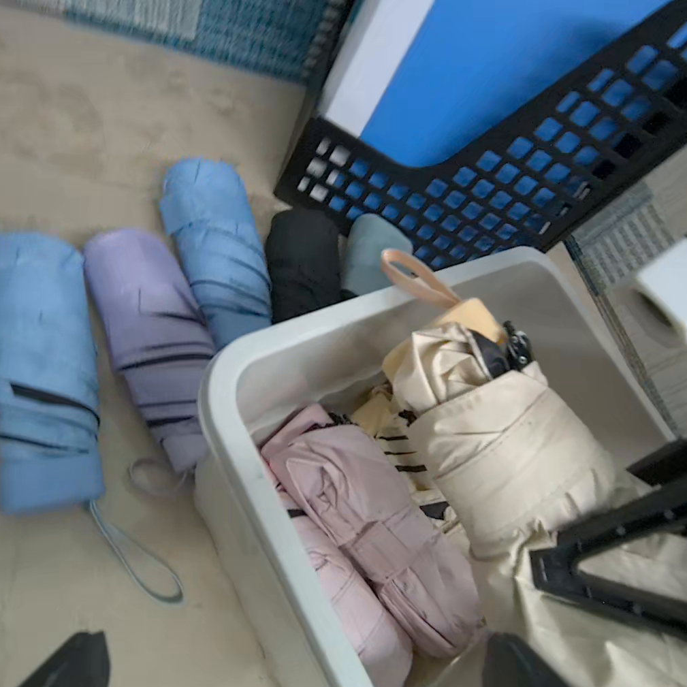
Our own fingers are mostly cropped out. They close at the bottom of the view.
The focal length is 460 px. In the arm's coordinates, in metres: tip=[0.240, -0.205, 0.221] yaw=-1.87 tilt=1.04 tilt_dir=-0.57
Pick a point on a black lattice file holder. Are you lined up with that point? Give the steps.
Black lattice file holder: pixel (627, 109)
Spot straight below the gripper: (148, 665)
Offset right in the picture ≈ 0.259 m
Offset up in the picture ≈ 0.335 m
Picture right, in the arm's axes = (cos(yaw), sin(yaw)) = (cos(-1.87), sin(-1.87)) = (-0.295, -0.956)
Picture up, in the arm's axes = (-sin(yaw), cos(yaw)) = (0.956, -0.295)
Move = offset right × picture right + offset up × picture up = 0.259 × (-0.295, -0.956) + 0.335 × (0.956, -0.295) = (0.244, -0.346) m
Target = tip + move = (0.240, -0.205) + (0.244, -0.346) = (0.484, -0.551) m
Length of the move = √(0.244² + (-0.346)²) = 0.423 m
Lined up (within 0.02 m)? 0.423 ≥ 0.02, so no
